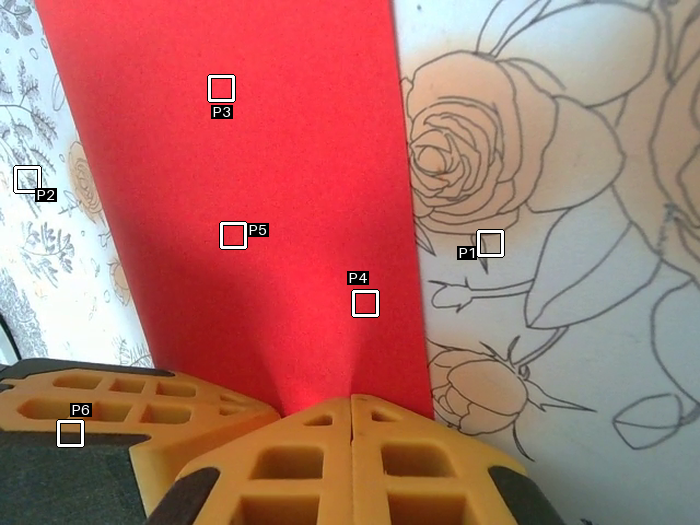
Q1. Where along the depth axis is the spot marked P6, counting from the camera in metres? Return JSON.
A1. {"value_m": 0.082}

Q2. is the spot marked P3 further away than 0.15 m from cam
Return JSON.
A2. {"value": false}

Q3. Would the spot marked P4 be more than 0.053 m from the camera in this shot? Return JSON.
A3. {"value": true}

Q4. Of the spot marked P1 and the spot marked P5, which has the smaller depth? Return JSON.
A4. {"value": "spot marked P1"}

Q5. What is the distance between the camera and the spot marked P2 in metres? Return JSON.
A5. {"value_m": 0.204}

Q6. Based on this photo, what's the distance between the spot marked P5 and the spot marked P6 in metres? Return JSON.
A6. {"value_m": 0.051}

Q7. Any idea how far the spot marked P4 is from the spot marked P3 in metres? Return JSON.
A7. {"value_m": 0.054}

